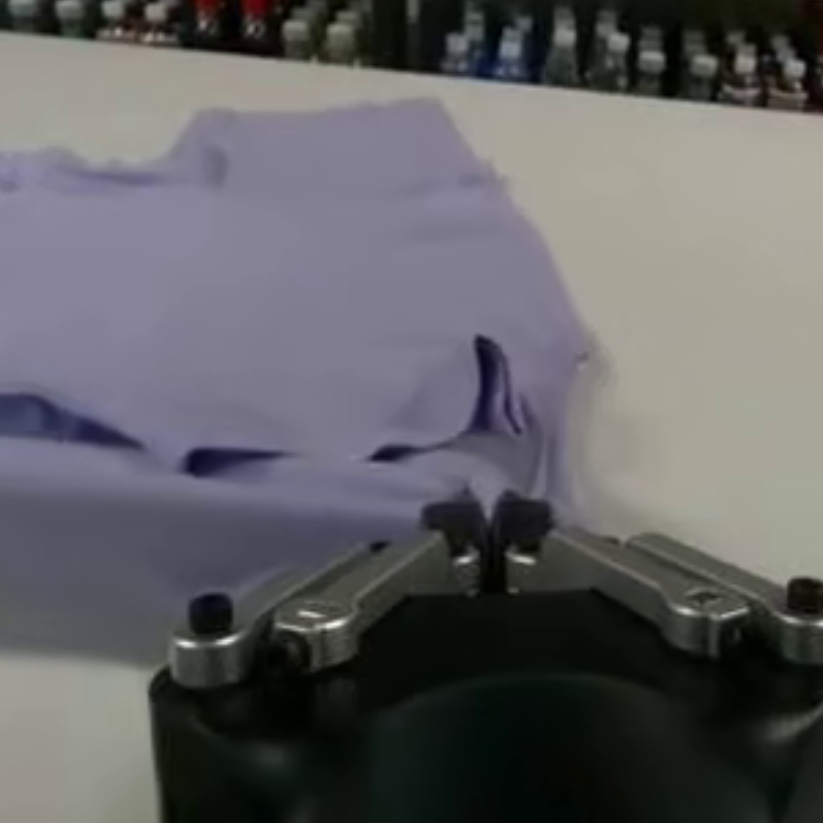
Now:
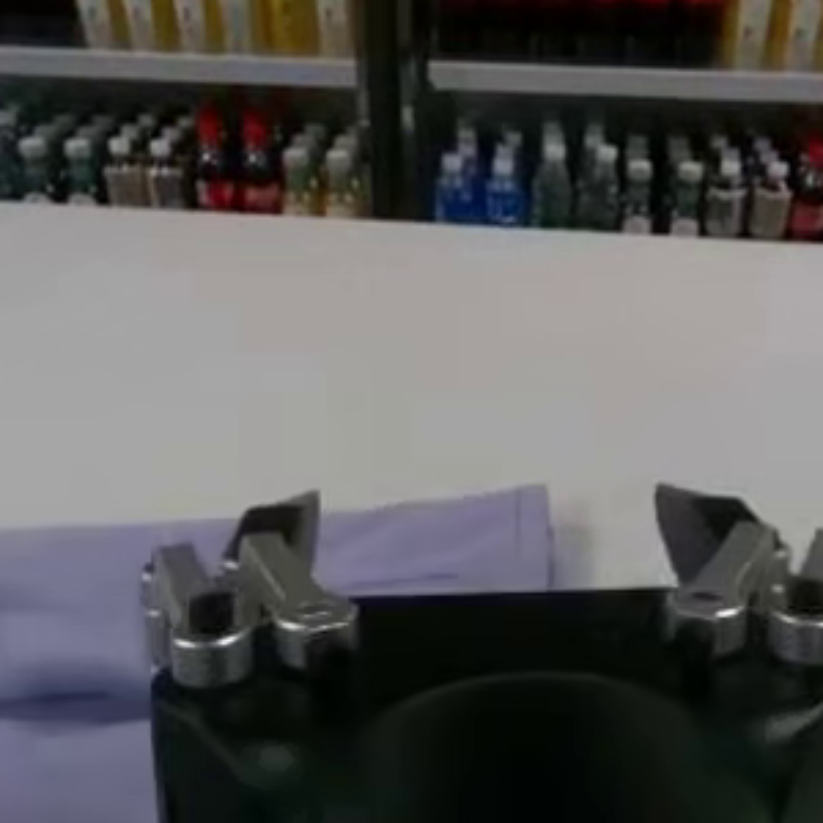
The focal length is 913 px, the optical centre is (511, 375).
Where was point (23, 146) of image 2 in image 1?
[12, 4]
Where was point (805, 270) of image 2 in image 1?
[814, 143]
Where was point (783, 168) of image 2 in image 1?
[799, 68]
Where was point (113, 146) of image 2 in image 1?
[107, 9]
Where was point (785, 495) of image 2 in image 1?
[776, 351]
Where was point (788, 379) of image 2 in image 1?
[788, 244]
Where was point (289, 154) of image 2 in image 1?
[289, 27]
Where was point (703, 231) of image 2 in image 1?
hidden
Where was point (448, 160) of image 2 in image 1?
[453, 42]
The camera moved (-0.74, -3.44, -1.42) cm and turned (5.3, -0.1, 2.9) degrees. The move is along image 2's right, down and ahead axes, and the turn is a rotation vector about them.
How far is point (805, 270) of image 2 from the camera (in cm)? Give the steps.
Match in image 1: (814, 143)
Lens distortion: small
Corrected for the turn = (814, 143) rotated by (-5.3, 0.1, -2.9) degrees = (800, 216)
Parallax in y = 216 - 270 = -54 px
Pixels from centre = 216 - 375 = -159 px
Depth = (focal length * move down - pixels from centre * move ahead) / parallax = (913 * (-3.44) - (-159) * (-1.42)) / (-54) = (-3140.72 - 225.78) / (-54) = -3366.5 / (-54) = 62.3 cm
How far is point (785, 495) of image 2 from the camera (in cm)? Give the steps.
Match in image 1: (776, 351)
Lens distortion: small
Corrected for the turn = (776, 351) rotated by (-5.3, 0.1, -2.9) degrees = (779, 422)
Parallax in y = 422 - 495 = -73 px
Pixels from centre = 422 - 375 = 47 px
Depth = (focal length * move down - pixels from centre * move ahead) / parallax = (913 * (-3.44) - 47 * (-1.42)) / (-73) = (-3140.72 - (-66.74)) / (-73) = -3073.98 / (-73) = 42.1 cm
